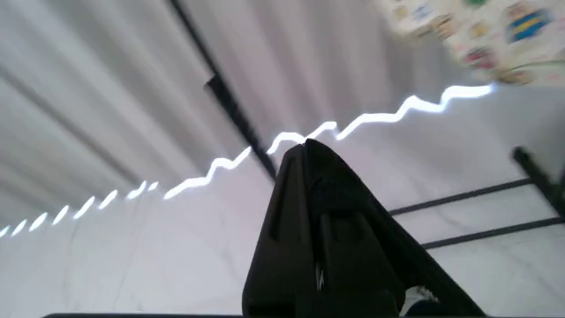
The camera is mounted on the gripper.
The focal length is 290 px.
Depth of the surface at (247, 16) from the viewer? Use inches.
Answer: The surface at (247, 16) sits 36 inches from the camera.
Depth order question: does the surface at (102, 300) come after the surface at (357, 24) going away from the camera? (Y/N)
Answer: Y
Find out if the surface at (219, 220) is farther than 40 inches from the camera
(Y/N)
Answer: Y
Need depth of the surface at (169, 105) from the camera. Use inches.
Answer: Judging by eye, the surface at (169, 105) is 44 inches from the camera.
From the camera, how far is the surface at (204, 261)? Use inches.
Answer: The surface at (204, 261) has a depth from the camera of 45 inches.
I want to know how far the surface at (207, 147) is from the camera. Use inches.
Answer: The surface at (207, 147) sits 52 inches from the camera.
